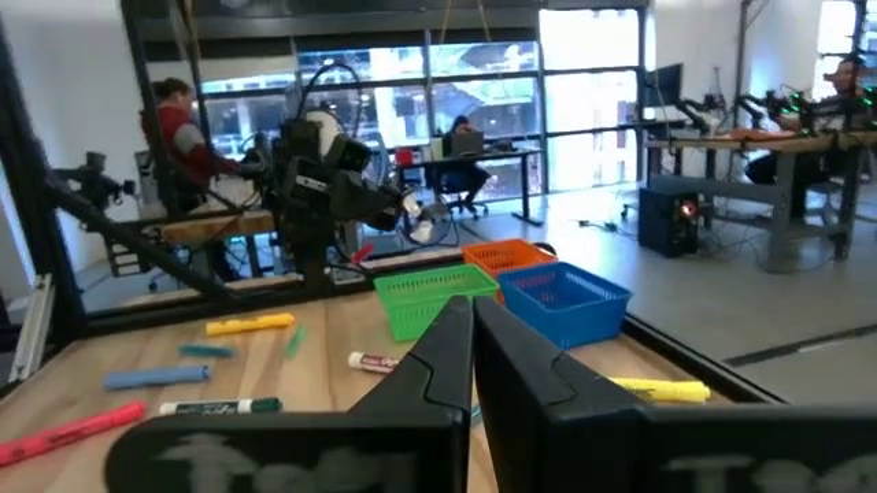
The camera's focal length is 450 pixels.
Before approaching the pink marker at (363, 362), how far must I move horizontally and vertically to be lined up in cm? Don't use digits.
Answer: Nine centimetres left, then twenty-five centimetres down
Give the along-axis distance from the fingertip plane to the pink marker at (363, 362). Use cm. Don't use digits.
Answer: Thirty-three centimetres
